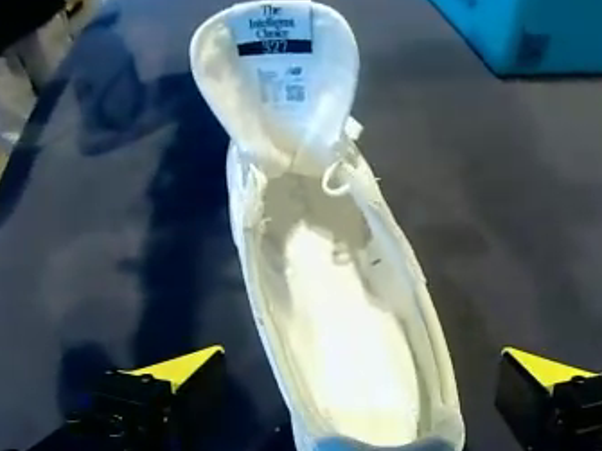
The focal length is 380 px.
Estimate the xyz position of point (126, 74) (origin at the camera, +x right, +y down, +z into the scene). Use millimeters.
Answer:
(-252, -205, 463)

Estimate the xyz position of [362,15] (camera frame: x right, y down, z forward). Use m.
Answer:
(0.076, -0.296, 0.470)

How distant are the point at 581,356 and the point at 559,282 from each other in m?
0.060

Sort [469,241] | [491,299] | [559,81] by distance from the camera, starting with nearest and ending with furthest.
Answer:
1. [491,299]
2. [469,241]
3. [559,81]

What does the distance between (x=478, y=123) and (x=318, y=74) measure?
0.229 metres

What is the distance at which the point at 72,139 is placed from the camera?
0.400m

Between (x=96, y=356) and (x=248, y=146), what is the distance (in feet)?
0.669

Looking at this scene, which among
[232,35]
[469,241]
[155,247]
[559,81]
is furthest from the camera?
[559,81]

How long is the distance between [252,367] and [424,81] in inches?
12.82

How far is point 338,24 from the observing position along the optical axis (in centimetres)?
14.6

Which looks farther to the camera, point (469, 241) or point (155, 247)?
point (155, 247)

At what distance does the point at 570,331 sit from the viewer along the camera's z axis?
0.209 m

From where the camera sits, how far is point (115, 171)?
0.353 meters

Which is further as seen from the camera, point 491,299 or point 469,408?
point 491,299

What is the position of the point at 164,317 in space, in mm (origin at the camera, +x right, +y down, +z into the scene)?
(-102, 67, 262)

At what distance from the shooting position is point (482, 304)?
234 mm

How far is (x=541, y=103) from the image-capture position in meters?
0.336

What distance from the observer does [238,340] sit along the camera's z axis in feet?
0.807

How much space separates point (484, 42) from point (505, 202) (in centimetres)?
22.4

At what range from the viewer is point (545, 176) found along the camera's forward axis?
28.4cm

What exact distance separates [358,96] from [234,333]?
257 mm

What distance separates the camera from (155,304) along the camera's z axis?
0.268m

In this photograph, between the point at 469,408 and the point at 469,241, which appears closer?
the point at 469,408
